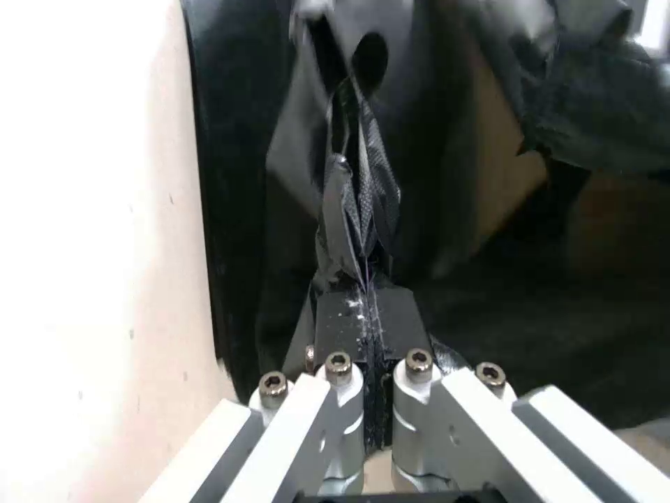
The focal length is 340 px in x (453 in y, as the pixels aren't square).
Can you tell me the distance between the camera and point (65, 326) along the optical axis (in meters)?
0.349

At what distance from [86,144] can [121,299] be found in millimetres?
123

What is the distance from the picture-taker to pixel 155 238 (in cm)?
36.7

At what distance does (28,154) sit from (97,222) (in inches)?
2.68

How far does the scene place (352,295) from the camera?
0.125m

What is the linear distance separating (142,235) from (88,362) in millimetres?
121

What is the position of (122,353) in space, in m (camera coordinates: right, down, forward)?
(-0.237, 0.083, 0.380)

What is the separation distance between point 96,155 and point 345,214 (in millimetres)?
314

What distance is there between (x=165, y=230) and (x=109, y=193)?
2.29 inches

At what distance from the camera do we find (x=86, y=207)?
334 millimetres

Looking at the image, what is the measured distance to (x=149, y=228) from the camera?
363mm

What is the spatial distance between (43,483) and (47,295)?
0.168 m

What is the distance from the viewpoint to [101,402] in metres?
0.382

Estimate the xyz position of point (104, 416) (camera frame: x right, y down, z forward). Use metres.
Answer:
(-0.263, 0.138, 0.387)

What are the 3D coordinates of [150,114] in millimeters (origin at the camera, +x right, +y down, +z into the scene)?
(-184, -107, 340)

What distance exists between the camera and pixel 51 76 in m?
0.301

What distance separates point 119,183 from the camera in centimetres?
34.2

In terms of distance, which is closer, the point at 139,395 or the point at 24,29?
the point at 24,29

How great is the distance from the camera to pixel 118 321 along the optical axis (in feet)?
1.215
